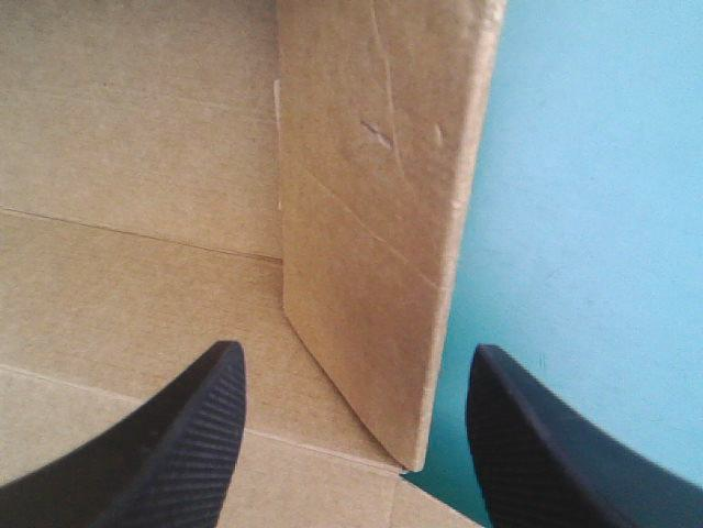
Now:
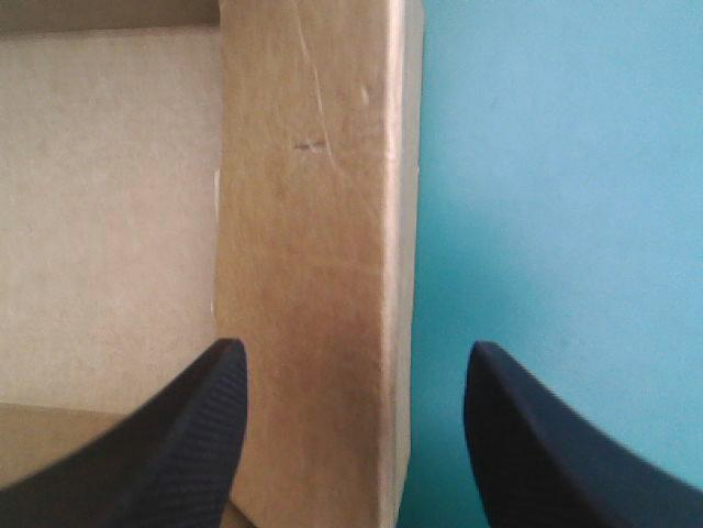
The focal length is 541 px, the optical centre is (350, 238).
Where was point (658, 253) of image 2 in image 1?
[671, 234]
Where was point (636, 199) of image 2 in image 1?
[655, 190]
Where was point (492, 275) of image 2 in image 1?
[533, 244]
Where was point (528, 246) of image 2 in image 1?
[565, 222]
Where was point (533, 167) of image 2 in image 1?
[572, 159]
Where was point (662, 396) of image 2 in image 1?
[670, 352]
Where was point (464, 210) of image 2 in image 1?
[513, 190]
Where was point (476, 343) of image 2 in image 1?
on the gripper
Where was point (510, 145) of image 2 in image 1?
[554, 141]
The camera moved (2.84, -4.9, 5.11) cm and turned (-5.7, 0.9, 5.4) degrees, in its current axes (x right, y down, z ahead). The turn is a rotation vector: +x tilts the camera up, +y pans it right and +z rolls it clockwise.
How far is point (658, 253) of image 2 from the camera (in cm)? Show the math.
Match in image 1: (671, 234)
Lens distortion: small
With the camera's turn undone = (671, 234) rotated by (5.7, -0.9, -5.4) degrees = (658, 150)
Shift in y = 150 − 253 = -103 px
Pixels from centre = 150 − 238 = -88 px
Depth = (focal length × move down − pixels from centre × move ahead) / shift = (541 × (-4.9) − (-88) × 5.11) / (-103) = (-2650.9 − (-449.68)) / (-103) = -2201.22 / (-103) = 21.4 cm
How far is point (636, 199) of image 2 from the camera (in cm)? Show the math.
Match in image 1: (655, 190)
Lens distortion: small
With the camera's turn undone = (655, 190) rotated by (5.7, -0.9, -5.4) degrees = (640, 107)
Shift in y = 107 − 199 = -92 px
Pixels from centre = 107 − 238 = -131 px
Depth = (focal length × move down − pixels from centre × move ahead) / shift = (541 × (-4.9) − (-131) × 5.11) / (-92) = (-2650.9 − (-669.41)) / (-92) = -1981.49 / (-92) = 21.5 cm
